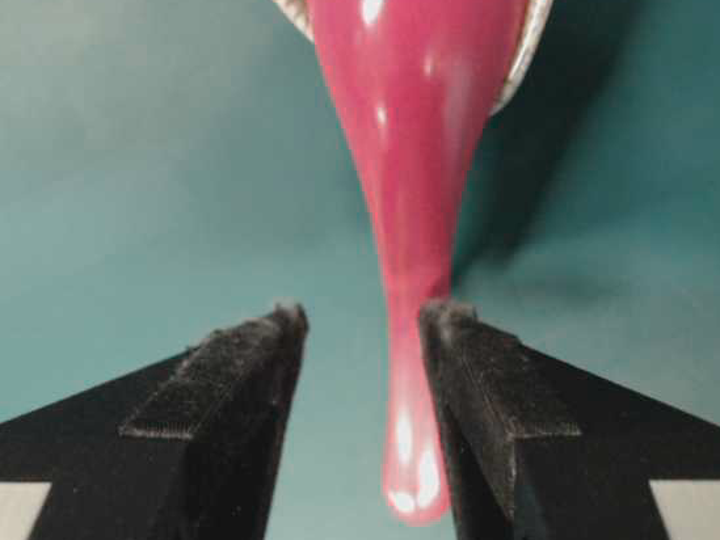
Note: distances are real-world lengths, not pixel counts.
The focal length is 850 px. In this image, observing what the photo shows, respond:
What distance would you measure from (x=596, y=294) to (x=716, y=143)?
0.128 feet

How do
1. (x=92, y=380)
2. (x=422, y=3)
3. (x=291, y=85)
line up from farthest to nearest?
(x=92, y=380), (x=291, y=85), (x=422, y=3)

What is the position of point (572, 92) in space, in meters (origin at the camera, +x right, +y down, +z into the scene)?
(0.043, -0.036, 0.175)

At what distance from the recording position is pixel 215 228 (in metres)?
0.201

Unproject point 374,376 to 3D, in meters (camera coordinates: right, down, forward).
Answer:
(0.003, 0.025, 0.201)

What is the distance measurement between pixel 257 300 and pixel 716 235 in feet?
0.337

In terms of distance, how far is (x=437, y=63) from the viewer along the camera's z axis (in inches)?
5.53

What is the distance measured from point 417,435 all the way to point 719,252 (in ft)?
0.246

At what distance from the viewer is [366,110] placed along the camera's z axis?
0.487 ft

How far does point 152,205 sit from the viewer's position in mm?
204

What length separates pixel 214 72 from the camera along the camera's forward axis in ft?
0.628

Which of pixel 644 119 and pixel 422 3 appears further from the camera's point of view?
pixel 644 119

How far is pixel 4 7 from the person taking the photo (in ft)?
0.650

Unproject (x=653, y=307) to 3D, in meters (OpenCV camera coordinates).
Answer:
(0.063, 0.008, 0.181)

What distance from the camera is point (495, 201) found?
18.4cm

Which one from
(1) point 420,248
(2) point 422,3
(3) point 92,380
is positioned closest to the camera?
(2) point 422,3

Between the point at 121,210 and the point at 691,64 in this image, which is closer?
the point at 691,64

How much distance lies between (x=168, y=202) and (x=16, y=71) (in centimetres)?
4.7

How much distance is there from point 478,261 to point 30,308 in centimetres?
11.5

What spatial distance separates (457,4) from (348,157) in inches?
2.30

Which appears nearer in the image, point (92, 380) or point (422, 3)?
point (422, 3)

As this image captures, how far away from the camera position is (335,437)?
0.207 m

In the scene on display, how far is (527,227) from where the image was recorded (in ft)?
0.602
